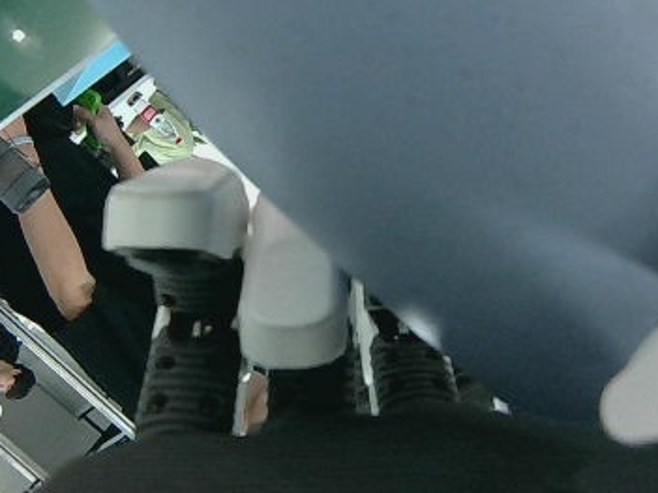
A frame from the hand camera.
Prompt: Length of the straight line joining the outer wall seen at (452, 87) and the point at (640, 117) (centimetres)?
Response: I'd say 2.5 centimetres.

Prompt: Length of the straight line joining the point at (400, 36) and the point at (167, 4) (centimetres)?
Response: I'd say 2.3 centimetres.

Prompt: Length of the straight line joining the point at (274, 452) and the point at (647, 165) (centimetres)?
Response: I'd say 5.4 centimetres.

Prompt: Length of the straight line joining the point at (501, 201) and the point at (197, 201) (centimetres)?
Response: I'd say 4.9 centimetres.

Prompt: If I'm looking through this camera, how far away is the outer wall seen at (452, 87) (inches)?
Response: Roughly 3.5 inches from the viewpoint.

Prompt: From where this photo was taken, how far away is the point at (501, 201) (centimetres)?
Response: About 9.1 centimetres.

